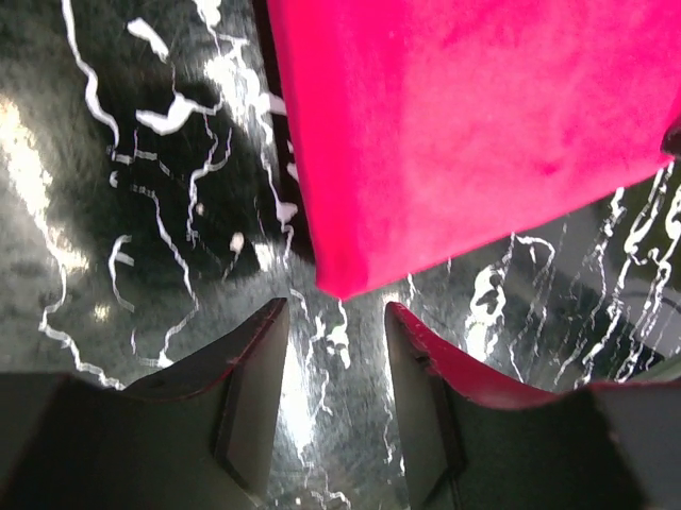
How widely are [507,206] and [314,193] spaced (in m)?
0.091

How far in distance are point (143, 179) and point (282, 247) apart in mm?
54

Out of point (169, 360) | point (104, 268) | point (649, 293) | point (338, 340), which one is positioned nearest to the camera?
point (104, 268)

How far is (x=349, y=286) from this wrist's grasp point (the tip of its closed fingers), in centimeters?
1.4

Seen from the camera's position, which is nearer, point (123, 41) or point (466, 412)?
point (466, 412)

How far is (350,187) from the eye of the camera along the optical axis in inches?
5.61

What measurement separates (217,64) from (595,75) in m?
0.155

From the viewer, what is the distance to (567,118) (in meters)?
0.176

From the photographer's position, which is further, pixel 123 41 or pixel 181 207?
pixel 181 207

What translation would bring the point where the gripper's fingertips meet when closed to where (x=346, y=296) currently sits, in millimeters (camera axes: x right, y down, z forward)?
(4, -4, 14)

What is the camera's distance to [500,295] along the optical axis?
0.778 ft

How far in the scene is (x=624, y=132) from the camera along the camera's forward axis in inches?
7.79

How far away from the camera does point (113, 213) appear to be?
12.8cm

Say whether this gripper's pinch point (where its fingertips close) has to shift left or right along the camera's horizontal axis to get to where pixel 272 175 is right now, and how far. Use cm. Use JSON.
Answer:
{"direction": "left", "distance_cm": 2.2}

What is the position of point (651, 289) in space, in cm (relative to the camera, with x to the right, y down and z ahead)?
(24.4, 2.4, 32.3)

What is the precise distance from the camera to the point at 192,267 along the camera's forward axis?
0.147 m

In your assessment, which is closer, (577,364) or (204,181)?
(204,181)

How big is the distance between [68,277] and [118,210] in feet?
0.090

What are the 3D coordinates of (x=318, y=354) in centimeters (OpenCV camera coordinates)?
(-1.1, 4.5, 19.5)

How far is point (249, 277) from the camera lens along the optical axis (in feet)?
0.524

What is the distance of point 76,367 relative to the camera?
0.145 metres

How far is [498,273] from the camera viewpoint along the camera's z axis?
22.7cm

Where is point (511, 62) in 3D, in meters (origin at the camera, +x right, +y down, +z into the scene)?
(0.063, -0.073, 0.153)

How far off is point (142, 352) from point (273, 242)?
6.4 centimetres

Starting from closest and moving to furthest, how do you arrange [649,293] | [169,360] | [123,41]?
[123,41], [169,360], [649,293]

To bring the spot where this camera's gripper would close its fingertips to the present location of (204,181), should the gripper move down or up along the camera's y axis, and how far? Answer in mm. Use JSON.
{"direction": "up", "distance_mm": 45}

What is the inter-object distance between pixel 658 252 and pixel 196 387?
343 mm
